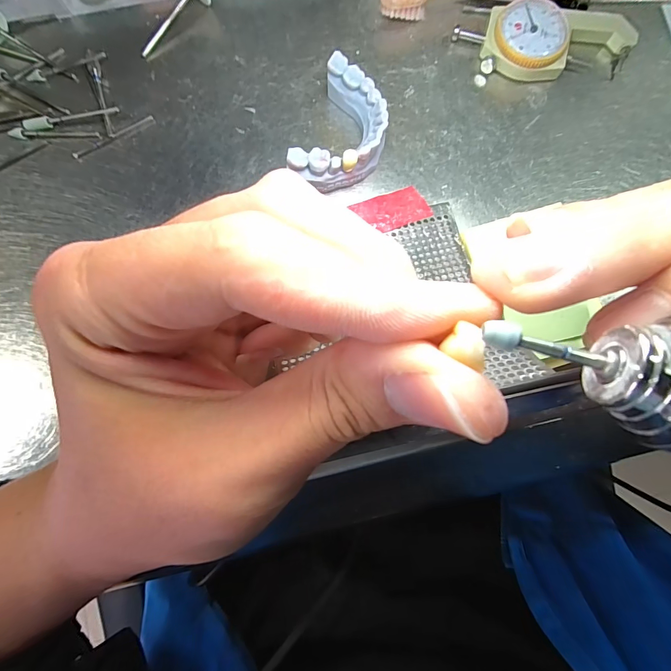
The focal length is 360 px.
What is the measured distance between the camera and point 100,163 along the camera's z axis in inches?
7.57

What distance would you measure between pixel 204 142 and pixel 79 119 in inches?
2.60

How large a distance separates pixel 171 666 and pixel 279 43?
40.6cm

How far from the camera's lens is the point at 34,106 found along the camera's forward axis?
0.641 feet

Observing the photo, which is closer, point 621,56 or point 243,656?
point 621,56

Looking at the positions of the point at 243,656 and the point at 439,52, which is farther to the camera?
the point at 243,656

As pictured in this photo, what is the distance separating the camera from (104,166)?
0.630 feet

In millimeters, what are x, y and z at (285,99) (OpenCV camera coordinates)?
(-26, -126, 197)

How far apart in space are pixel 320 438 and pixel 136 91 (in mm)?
220

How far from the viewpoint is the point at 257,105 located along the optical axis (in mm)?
197

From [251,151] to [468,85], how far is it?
0.12 meters

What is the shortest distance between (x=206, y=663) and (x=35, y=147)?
1.100ft

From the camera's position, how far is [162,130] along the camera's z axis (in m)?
0.20

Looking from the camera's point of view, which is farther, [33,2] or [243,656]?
[243,656]

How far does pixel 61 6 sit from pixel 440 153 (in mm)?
219

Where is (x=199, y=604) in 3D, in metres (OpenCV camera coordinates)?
(-0.111, 0.221, 0.296)

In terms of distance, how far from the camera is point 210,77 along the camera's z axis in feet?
0.65

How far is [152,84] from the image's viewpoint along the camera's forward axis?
7.84 inches

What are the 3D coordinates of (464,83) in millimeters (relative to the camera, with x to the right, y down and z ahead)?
(70, -136, 199)

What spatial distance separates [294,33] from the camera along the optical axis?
0.20m

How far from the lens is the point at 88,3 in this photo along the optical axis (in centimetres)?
20.6
